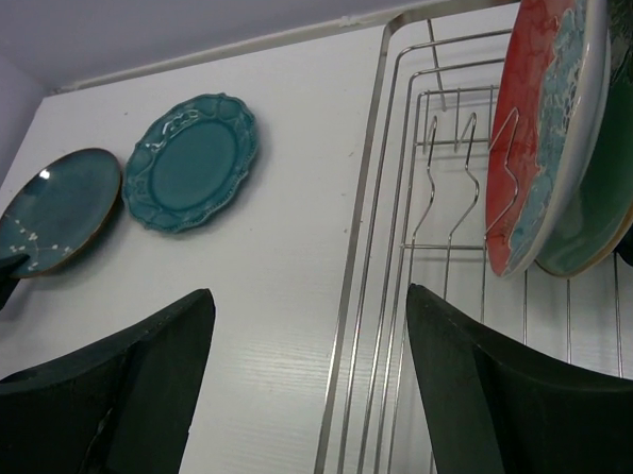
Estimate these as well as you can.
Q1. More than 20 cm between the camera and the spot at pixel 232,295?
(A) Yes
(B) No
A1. (A)

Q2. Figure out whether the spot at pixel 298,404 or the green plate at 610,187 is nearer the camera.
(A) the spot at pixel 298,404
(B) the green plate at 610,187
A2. (B)

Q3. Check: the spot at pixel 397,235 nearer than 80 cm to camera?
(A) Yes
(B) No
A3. (A)

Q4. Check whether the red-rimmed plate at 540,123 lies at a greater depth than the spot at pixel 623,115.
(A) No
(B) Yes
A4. (B)

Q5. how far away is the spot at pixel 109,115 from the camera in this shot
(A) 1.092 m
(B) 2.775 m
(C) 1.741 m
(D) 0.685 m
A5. (D)

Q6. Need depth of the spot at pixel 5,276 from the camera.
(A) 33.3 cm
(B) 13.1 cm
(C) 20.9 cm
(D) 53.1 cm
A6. (D)

